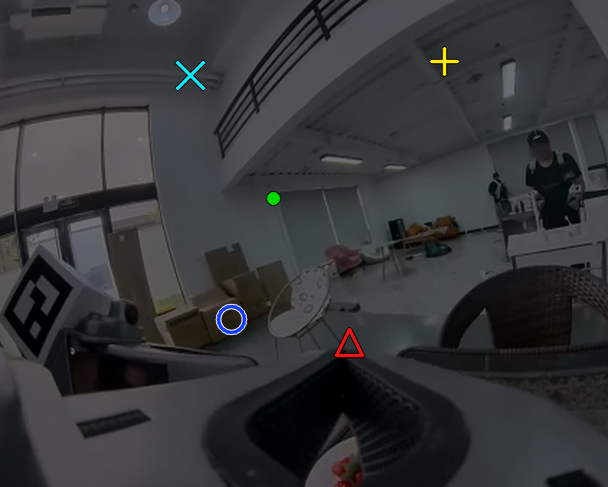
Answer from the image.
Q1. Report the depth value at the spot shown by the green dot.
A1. 4.49 m

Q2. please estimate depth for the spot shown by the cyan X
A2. 3.40 m

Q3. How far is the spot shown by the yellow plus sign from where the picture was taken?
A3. 1.68 m

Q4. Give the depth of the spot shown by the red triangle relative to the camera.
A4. 1.68 m

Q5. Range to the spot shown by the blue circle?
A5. 2.76 m

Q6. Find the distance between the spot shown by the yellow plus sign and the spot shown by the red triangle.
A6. 3.11 m

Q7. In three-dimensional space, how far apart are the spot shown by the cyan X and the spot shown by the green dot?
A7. 2.91 m

